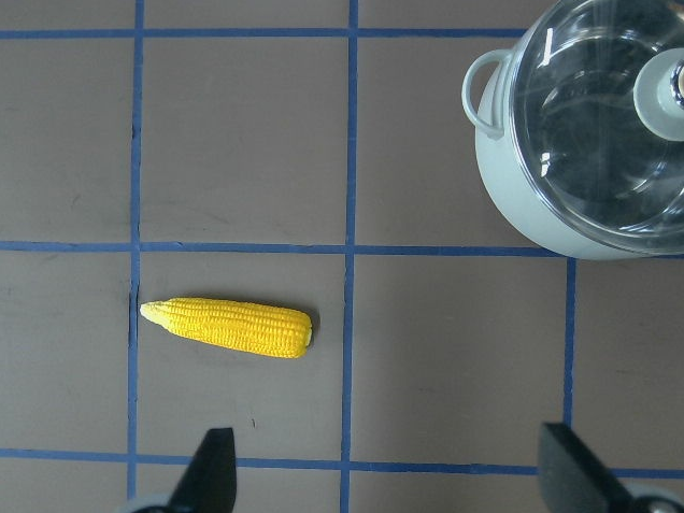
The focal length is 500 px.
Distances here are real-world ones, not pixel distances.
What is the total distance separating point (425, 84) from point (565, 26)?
15.7 cm

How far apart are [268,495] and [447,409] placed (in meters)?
0.22

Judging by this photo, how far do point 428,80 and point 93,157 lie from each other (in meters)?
0.38

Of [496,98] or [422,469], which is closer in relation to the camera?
[496,98]

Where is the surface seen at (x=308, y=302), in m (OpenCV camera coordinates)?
(-0.037, 0.051, 0.549)

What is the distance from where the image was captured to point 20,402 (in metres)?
0.56

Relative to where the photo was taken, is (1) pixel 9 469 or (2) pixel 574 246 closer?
(2) pixel 574 246

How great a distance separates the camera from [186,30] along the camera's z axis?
552 millimetres

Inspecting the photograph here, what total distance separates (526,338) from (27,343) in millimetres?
556

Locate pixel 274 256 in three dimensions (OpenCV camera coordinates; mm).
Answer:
(-74, 0, 551)

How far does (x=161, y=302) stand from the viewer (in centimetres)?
53.0

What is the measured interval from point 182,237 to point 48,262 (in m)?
0.15

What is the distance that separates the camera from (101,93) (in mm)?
557

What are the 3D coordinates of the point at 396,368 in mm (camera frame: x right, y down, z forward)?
(59, 123, 545)

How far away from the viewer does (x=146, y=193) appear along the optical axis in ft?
1.82

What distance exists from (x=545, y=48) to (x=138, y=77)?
0.42 m

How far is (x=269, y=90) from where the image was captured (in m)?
0.55

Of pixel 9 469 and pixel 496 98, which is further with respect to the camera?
pixel 9 469

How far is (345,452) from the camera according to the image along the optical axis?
1.798ft

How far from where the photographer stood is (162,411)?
0.56 m

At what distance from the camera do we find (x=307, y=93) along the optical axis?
1.795ft
